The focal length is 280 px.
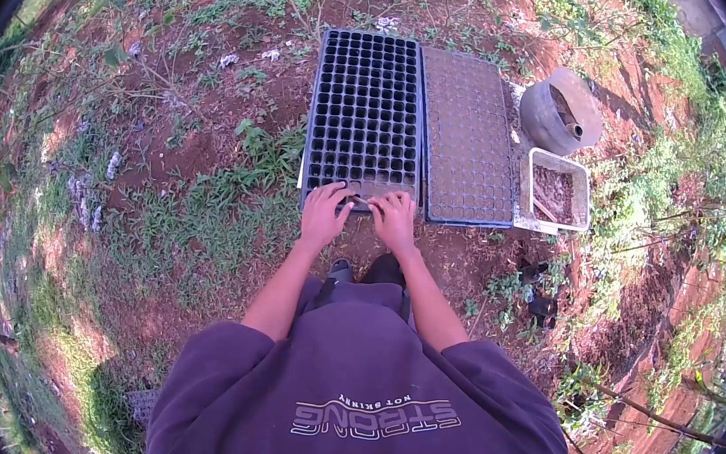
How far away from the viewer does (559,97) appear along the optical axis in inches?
26.59

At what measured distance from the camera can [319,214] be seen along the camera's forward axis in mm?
514

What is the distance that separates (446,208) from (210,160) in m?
1.285

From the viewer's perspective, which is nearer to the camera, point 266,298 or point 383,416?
point 383,416

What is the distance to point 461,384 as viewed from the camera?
0.252m

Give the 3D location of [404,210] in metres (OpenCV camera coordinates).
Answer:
(0.084, -0.033, 0.551)

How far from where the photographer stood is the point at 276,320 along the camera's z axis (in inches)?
14.51

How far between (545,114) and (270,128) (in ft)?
4.209

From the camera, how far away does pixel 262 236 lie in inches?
53.93

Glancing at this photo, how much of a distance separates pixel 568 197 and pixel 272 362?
98.2cm

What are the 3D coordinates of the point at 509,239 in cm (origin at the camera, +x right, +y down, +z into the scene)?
(85.1, 6.6, 143.0)

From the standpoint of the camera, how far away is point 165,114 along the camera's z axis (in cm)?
140.5

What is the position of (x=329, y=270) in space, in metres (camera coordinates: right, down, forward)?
(-0.171, 0.219, 1.366)

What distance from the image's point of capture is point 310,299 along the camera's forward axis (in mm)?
495

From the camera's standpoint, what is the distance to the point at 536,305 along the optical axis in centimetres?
137.5

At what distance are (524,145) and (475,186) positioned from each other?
0.288 meters

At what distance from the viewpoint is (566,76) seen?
57.1cm

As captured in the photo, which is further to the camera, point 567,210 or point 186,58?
point 186,58

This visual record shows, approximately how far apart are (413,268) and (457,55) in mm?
662

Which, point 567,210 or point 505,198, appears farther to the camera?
point 567,210

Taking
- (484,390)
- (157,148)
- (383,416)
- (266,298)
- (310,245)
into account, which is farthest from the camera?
(157,148)

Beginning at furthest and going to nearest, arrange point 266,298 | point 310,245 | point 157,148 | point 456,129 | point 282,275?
point 157,148 → point 456,129 → point 310,245 → point 282,275 → point 266,298

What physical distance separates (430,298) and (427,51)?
0.691m
